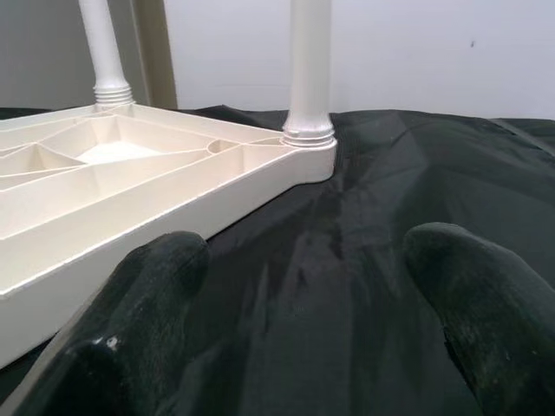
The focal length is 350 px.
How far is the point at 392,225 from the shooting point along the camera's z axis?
0.810ft

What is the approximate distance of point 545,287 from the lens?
0.065 m

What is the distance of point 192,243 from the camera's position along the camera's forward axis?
0.298 ft

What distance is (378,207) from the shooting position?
0.274m

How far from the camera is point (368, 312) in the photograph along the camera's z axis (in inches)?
6.87

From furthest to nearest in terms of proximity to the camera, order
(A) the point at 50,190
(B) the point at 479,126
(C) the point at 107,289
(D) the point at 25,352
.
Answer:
(B) the point at 479,126 > (A) the point at 50,190 > (D) the point at 25,352 > (C) the point at 107,289

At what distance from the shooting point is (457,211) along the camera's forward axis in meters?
0.260

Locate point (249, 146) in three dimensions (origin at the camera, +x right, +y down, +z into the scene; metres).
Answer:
(-0.025, -0.051, 0.309)

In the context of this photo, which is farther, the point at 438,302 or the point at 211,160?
the point at 211,160

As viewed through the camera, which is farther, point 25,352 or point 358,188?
point 358,188

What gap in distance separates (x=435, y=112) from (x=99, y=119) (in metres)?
0.483

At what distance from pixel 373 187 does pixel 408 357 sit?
0.582ft

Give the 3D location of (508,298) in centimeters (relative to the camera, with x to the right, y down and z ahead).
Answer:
(4.2, 1.7, 6.4)

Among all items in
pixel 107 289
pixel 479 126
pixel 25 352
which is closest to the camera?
pixel 107 289

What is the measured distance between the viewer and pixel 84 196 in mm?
255

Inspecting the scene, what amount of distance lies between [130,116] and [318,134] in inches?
10.23

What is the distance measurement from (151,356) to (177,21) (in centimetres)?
63.7

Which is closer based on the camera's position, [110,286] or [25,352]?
[110,286]

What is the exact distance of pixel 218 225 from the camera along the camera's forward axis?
232 millimetres

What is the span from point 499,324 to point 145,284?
67 mm

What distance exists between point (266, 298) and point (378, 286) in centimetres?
6.2

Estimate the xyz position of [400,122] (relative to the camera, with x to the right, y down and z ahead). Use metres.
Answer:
(0.181, -0.120, 0.516)

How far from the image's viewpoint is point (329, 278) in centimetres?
19.6
